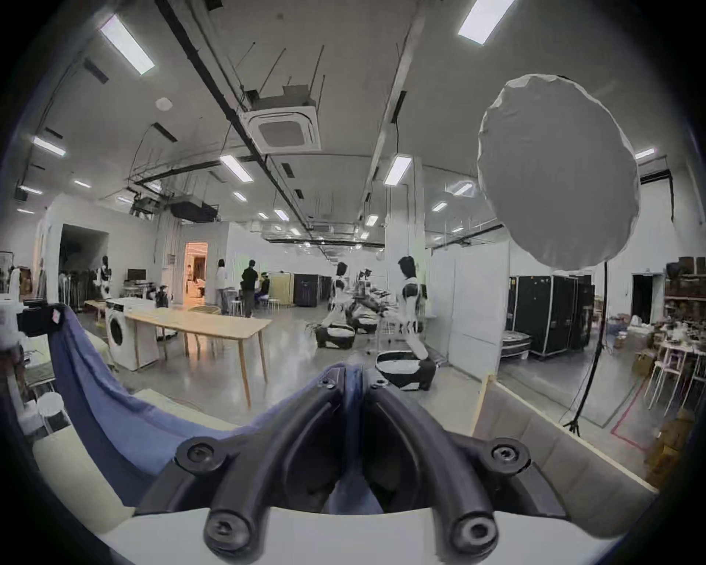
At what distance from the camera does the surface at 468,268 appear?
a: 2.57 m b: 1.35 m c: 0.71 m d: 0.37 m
a: 2.57 m
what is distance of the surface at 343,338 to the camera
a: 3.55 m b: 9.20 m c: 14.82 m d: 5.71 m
a: 3.55 m
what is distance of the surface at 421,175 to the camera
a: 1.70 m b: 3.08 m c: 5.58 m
c: 5.58 m
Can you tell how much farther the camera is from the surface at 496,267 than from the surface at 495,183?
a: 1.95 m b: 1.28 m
b: 1.28 m
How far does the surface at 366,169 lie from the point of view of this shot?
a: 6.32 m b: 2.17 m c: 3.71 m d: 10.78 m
a: 6.32 m
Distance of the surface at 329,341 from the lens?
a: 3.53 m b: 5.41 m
a: 3.53 m
